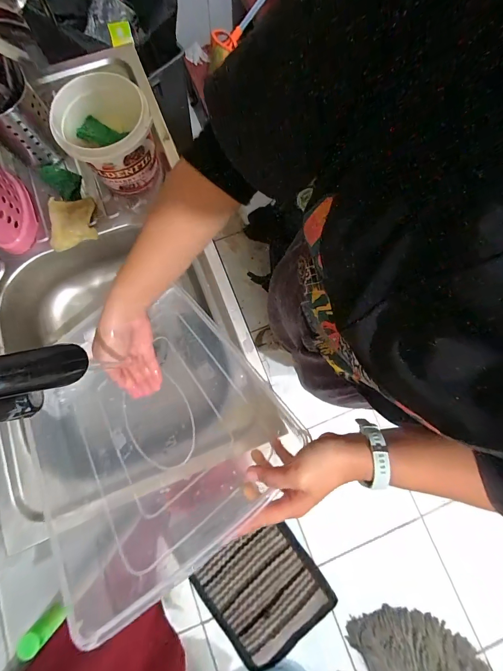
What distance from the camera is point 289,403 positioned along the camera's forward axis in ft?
3.972

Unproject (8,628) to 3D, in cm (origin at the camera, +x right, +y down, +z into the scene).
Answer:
(-30.4, 34.9, 44.7)

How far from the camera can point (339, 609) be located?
46.75 inches

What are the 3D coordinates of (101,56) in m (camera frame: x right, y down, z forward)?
(-0.276, -0.521, 0.496)

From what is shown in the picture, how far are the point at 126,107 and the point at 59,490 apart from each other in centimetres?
56.4

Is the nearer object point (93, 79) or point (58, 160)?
point (93, 79)

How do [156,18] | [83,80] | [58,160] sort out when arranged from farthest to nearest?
[156,18] → [58,160] → [83,80]

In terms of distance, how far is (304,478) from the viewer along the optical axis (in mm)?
322

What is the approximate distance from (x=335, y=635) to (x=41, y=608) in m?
1.057

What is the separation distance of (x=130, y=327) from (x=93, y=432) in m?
0.205

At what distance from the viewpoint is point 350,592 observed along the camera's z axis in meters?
1.200

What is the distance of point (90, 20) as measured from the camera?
2.439 feet

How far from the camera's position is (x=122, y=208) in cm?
50.0

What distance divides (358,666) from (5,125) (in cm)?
165.5

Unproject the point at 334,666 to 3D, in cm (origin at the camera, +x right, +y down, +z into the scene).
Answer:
(25.4, 100.5, 119.0)

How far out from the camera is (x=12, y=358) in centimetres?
19.8

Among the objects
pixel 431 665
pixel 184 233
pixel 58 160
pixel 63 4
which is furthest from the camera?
pixel 431 665

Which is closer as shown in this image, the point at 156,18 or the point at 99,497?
the point at 99,497

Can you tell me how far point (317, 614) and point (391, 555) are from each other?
314mm

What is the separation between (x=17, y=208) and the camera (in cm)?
44.7

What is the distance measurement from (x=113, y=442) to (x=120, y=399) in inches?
2.39

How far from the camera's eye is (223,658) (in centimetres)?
117.4

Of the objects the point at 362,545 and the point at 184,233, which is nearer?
the point at 184,233
